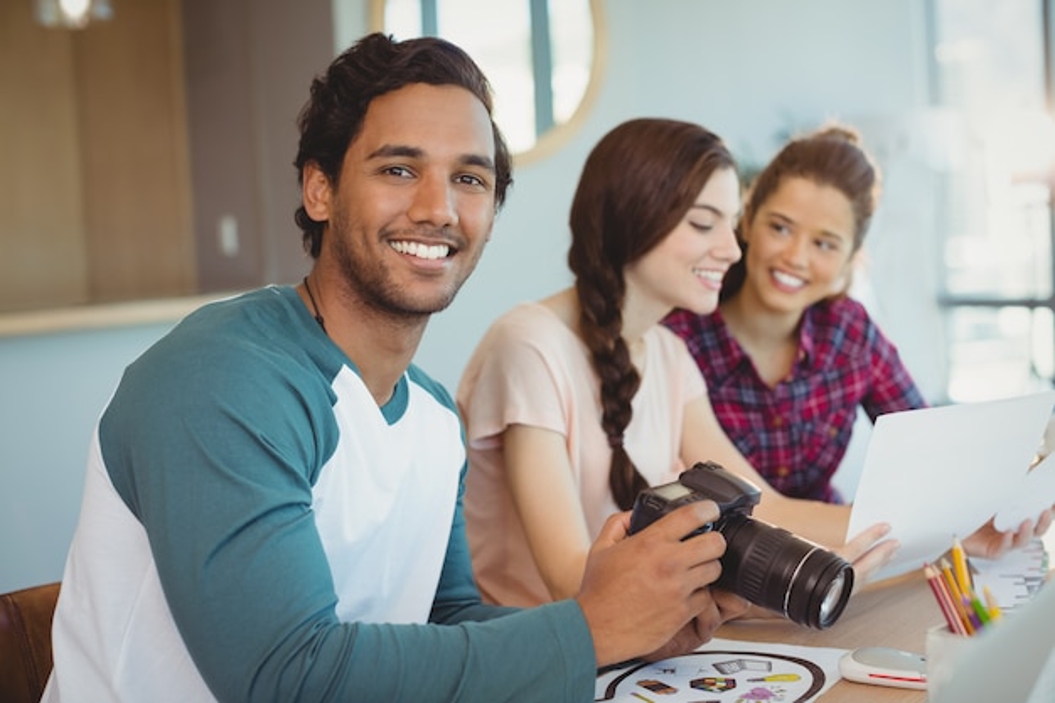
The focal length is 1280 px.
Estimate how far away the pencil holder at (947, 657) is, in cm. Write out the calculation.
Edges: (970, 637), (929, 702)
Actual span ≈ 6.3 cm
Span in pixels = √((970 − 929)² + (702 − 637)²) = 77 px
Distance from the camera = focal length × actual span ÷ span in pixels = 1280 × 6.3 ÷ 77 = 104.7 cm
